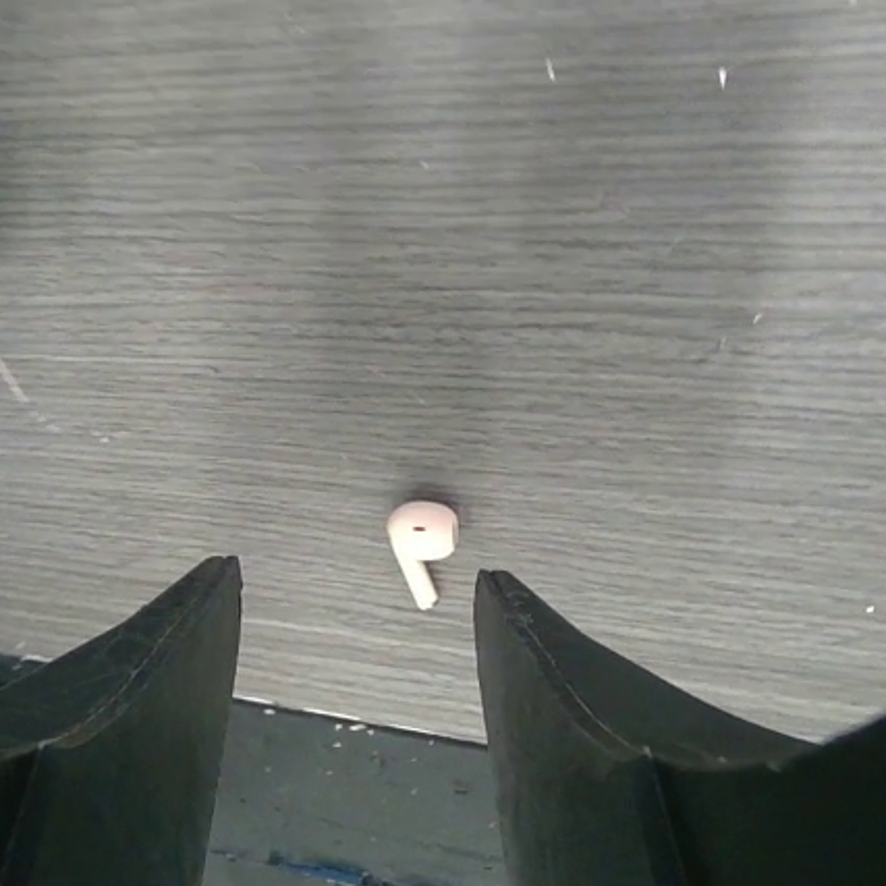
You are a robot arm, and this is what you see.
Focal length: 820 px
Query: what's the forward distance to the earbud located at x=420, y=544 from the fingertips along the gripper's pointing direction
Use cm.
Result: 4.0 centimetres.
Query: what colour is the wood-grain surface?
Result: The wood-grain surface is grey.
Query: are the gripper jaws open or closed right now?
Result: open
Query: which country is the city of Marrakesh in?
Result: Marrakesh is in Morocco.
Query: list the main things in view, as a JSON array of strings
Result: ["earbud", "wood-grain surface", "gripper jaws"]
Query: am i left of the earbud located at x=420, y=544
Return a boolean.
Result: true
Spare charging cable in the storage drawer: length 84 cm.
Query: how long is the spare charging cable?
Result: 84 cm
